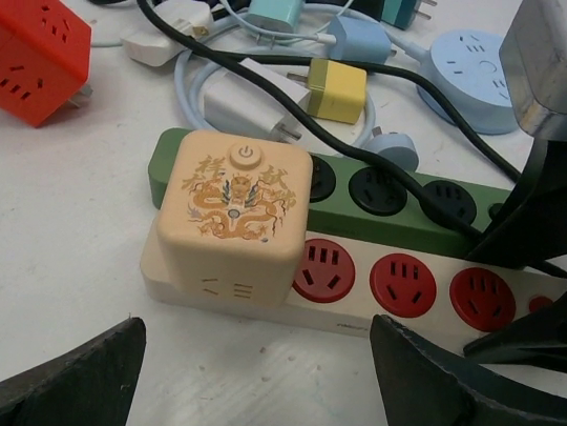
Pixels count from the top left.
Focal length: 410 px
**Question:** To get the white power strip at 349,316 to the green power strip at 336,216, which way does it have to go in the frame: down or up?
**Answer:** Up.

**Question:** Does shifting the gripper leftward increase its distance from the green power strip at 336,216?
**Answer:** Yes.

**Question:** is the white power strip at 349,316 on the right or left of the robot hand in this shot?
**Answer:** Right.

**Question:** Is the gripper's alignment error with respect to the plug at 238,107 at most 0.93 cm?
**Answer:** No.

